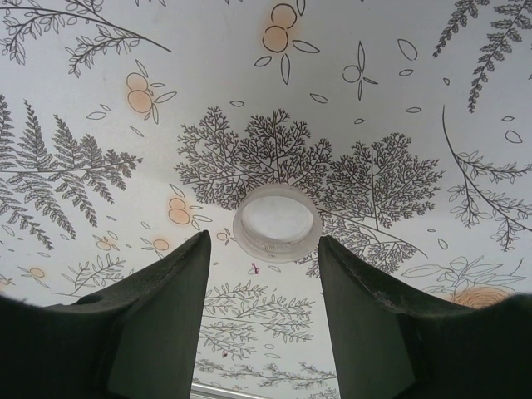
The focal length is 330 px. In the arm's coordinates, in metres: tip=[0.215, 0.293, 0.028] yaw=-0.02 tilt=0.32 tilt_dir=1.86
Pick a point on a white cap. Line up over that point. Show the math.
White cap: pixel (277, 223)
Where the gripper would land: (267, 217)
Offset right in the picture ≈ 0.005 m
Offset up in the picture ≈ -0.003 m
Picture right, in the arm's axes = (cos(yaw), sin(yaw)) = (cos(-0.02), sin(-0.02)) = (1.000, -0.020)
Picture up, in the arm's axes = (-sin(yaw), cos(yaw)) = (0.020, 1.000)
Move = offset right · picture right + offset up · picture up = 0.005 · (1.000, -0.020) + (-0.003) · (0.020, 1.000) = (0.005, -0.003) m
Goal = tip + move = (0.215, 0.293) + (0.005, -0.003) = (0.220, 0.290) m
Length of the move = √(0.005² + (-0.003)²) = 0.006 m
Lined up before moving (within 0.02 m)? 0.006 < 0.02, so yes
